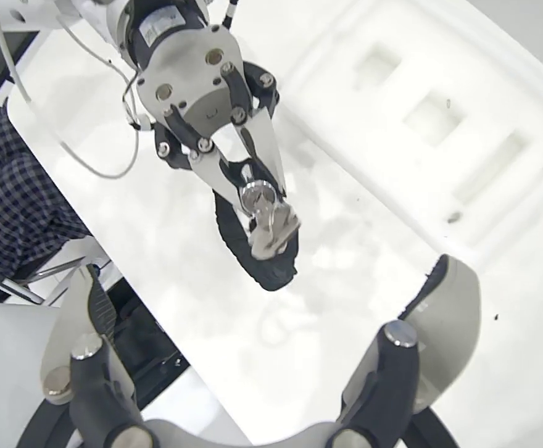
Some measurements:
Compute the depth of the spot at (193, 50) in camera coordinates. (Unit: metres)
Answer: Around 0.198 m.
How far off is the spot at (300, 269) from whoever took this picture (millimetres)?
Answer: Somewhere near 404 mm.
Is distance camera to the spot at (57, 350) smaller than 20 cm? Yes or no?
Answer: yes
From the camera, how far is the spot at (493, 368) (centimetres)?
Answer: I'd estimate 34.9 cm.
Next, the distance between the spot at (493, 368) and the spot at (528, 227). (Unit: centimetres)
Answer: About 17.5 cm apart.
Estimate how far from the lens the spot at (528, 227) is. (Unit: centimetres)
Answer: 35.1 cm or so.
